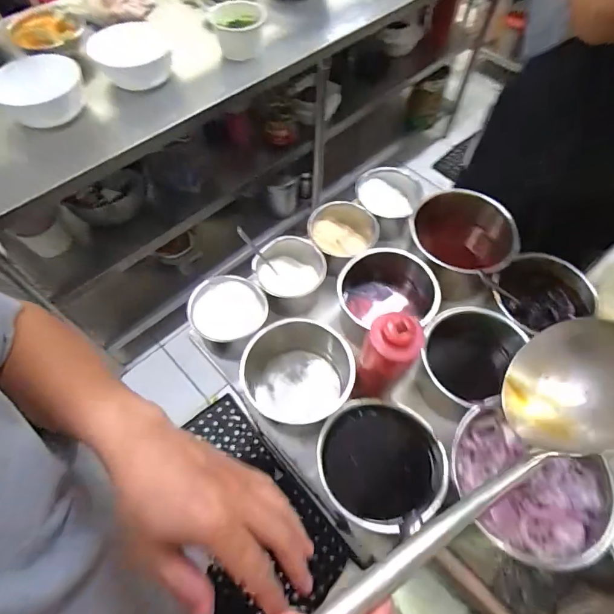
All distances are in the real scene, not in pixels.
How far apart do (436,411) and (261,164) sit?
2.922ft

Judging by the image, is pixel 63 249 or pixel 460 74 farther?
pixel 460 74

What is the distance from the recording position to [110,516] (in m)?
0.347

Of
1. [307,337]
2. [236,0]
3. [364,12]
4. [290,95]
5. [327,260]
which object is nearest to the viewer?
[307,337]

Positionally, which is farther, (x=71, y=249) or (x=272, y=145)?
(x=272, y=145)

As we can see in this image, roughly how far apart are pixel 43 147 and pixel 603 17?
94.0 centimetres

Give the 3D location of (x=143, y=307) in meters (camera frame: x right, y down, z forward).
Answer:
(-0.530, 0.003, 1.282)

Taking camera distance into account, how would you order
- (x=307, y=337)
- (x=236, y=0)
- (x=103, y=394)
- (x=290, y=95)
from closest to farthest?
(x=103, y=394), (x=307, y=337), (x=236, y=0), (x=290, y=95)

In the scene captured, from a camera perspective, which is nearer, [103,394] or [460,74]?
[103,394]

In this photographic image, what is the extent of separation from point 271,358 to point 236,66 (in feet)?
2.235

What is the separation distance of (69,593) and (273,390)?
1.188ft

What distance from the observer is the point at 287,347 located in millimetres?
607

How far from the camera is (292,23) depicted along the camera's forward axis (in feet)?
3.321

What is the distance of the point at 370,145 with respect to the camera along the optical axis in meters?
1.659

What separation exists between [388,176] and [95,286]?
960 mm

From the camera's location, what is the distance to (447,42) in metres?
1.312

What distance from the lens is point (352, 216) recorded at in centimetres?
70.0

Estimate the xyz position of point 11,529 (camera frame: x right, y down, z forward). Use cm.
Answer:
(-18.8, 14.1, 25.2)

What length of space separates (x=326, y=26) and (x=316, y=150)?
337mm

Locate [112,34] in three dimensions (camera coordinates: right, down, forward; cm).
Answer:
(-43.8, -61.3, 88.8)

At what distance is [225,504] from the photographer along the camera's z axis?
0.266 metres

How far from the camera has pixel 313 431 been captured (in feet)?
1.912

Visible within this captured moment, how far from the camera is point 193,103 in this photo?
34.59 inches
